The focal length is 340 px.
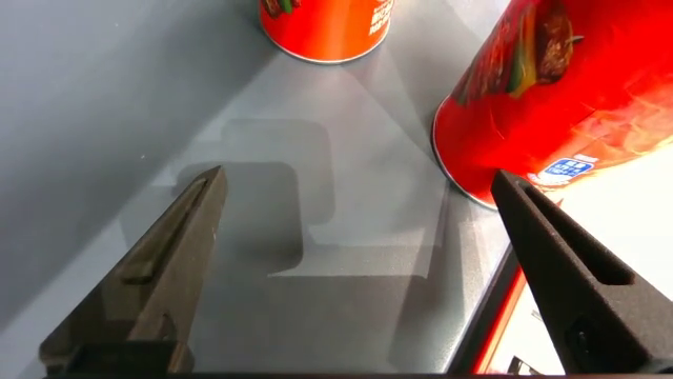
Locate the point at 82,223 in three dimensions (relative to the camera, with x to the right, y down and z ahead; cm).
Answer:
(-10.0, 1.0, 13.7)

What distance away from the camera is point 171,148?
0.492 feet

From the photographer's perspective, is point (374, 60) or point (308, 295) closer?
point (308, 295)

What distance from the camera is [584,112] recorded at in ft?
0.306

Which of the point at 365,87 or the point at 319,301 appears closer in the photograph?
the point at 319,301

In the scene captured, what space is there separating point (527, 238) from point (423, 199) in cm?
4.9

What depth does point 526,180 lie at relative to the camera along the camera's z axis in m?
0.125

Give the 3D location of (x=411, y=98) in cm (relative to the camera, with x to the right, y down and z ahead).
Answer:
(3.7, -4.8, 16.6)

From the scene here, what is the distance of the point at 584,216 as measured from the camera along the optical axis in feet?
0.506

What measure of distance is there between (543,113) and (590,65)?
1.9 cm

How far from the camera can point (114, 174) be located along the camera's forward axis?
145mm

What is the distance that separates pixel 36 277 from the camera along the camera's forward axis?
12.9 centimetres

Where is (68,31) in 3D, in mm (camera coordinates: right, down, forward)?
(-131, -83, 169)

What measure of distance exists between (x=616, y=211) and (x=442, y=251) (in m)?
0.088

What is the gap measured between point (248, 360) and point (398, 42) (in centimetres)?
16.1

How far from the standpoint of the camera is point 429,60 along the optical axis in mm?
174

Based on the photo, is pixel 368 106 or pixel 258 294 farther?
pixel 368 106

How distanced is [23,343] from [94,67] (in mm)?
120

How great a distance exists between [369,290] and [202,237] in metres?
0.065

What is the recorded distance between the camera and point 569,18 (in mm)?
83

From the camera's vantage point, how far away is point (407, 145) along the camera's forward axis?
0.514 ft
